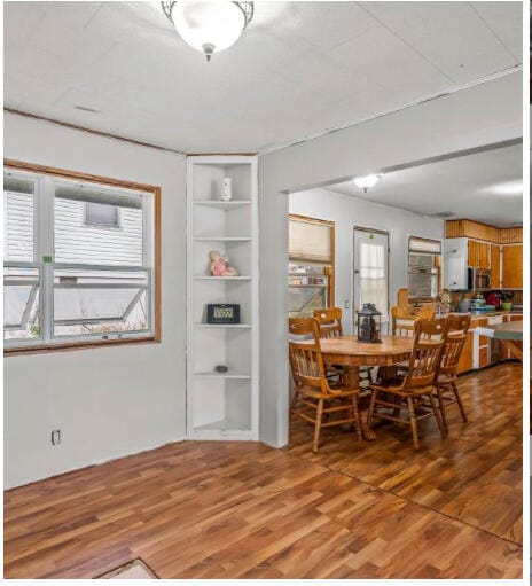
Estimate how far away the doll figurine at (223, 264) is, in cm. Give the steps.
Endpoints: (208, 271), (236, 271)
Physical span ≈ 24.1 cm
Span in the image = 236 - 208 = 28 px
Focal length ≈ 440 px
Distance = focal length · physical span / span in the image = 440 · 24.1 / 28 = 378.7 cm
